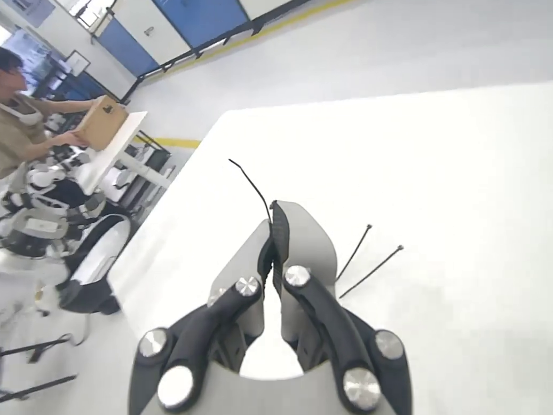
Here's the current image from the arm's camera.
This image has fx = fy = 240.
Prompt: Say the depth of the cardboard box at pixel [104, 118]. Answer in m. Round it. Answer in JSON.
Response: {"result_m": 1.5}

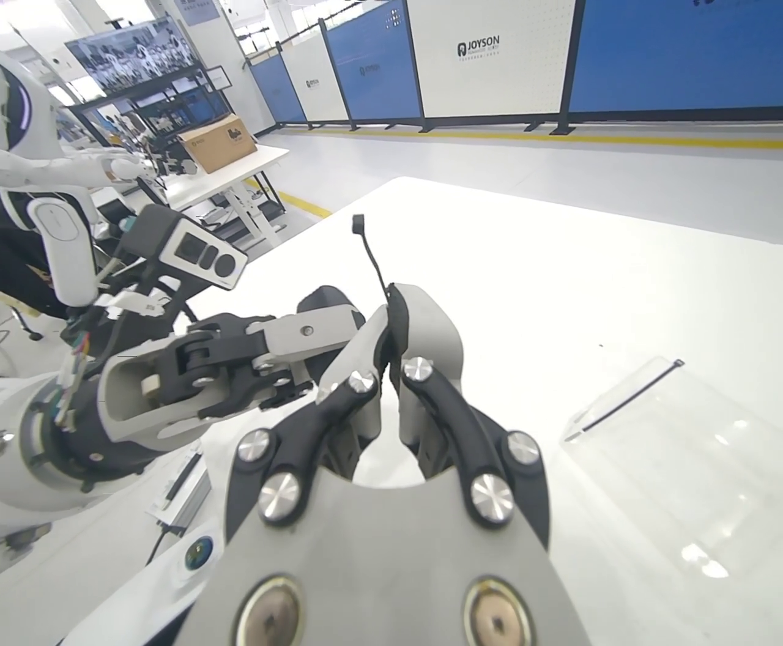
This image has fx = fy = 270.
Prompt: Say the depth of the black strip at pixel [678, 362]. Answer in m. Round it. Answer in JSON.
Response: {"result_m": 0.2}

